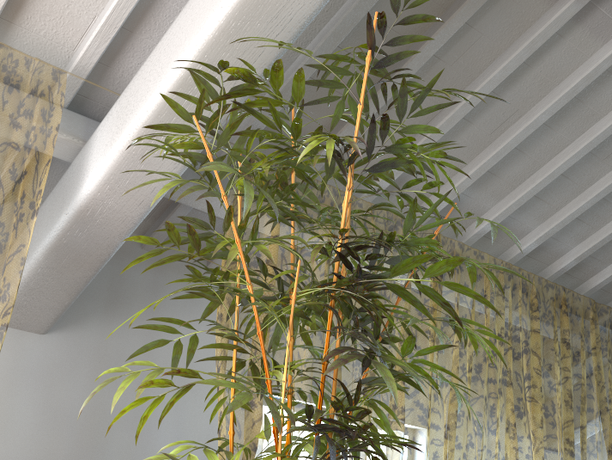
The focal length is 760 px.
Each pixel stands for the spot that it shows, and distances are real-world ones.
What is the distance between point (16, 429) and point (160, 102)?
181 centimetres

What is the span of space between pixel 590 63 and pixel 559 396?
875 centimetres

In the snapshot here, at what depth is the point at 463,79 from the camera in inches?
147

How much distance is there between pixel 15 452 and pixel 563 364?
1108 cm

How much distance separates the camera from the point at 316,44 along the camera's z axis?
3.37 meters

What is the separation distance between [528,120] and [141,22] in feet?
6.72

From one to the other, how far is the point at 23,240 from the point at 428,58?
6961 mm

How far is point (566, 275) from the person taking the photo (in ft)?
17.4

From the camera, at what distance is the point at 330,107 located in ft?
12.2

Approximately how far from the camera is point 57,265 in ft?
11.0

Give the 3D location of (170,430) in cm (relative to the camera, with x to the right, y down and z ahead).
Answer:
(-72, 107, 408)

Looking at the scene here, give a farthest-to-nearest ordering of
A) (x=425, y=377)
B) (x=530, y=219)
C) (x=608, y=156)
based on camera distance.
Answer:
(x=530, y=219) → (x=608, y=156) → (x=425, y=377)

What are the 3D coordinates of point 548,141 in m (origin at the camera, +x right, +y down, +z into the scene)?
(1.33, -0.49, 4.21)

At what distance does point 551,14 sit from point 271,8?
1.57m

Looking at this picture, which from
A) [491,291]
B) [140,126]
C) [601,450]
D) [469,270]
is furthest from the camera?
[491,291]

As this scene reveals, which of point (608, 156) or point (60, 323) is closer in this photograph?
point (60, 323)

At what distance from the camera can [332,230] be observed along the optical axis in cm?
239

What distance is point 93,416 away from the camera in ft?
12.5

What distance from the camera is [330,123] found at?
150 inches

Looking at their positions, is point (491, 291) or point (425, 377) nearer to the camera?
point (425, 377)

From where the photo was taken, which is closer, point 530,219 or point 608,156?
point 608,156

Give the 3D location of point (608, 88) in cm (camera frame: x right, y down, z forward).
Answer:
(158, -74, 398)

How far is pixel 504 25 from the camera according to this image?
139 inches
